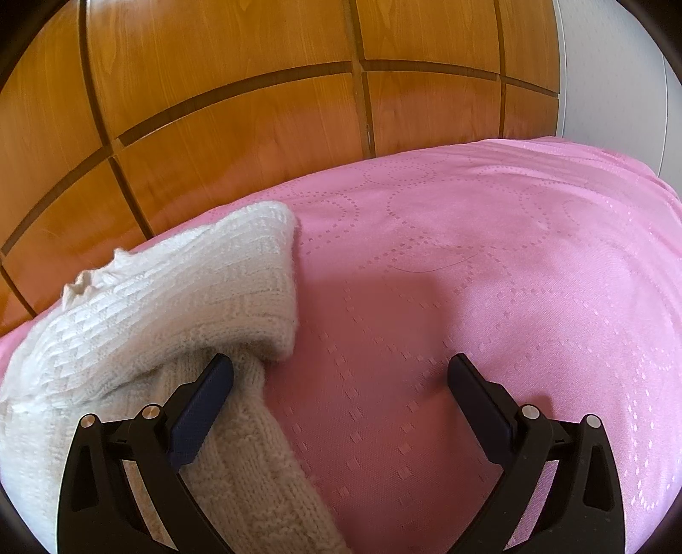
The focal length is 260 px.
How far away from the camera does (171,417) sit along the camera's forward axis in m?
0.062

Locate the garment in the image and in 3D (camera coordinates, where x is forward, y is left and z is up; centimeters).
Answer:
(170, 298), at (12.8, 9.9, -0.8)

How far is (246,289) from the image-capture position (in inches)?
4.59

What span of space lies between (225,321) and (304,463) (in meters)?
0.065

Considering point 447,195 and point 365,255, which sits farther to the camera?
point 447,195

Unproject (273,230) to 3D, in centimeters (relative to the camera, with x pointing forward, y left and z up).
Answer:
(16.2, 4.4, 3.5)

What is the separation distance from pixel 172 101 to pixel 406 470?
0.422m

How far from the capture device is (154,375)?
0.097 metres

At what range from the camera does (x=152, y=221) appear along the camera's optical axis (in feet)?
1.021

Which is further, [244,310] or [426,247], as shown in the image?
[426,247]

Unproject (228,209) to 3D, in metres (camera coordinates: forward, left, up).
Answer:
(0.306, 0.147, 0.097)

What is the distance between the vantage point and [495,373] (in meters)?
0.094

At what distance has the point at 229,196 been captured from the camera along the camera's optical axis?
34.9 centimetres

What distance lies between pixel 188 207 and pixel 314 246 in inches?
10.38

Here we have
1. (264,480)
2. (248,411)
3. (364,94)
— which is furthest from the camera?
(364,94)

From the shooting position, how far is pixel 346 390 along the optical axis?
103 mm

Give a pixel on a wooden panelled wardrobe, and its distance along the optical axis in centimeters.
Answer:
(255,106), 28.5 centimeters

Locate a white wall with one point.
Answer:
(617, 85)

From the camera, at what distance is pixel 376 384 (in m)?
0.103

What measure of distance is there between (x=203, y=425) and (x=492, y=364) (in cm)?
11.8
